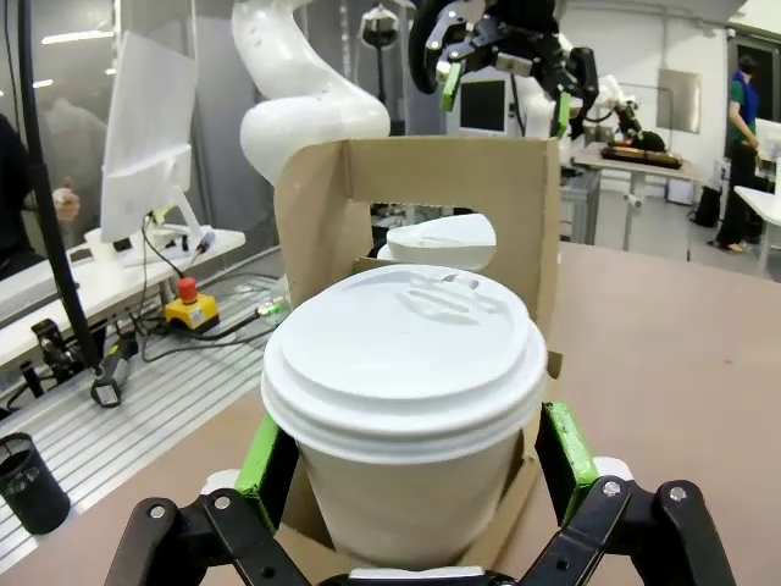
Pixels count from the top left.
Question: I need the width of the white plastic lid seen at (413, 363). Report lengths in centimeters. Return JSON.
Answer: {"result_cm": 6.8}

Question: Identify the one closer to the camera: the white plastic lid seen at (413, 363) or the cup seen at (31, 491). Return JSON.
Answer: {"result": "white plastic lid"}

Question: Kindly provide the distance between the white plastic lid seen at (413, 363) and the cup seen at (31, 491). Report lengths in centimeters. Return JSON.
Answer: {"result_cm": 52.7}

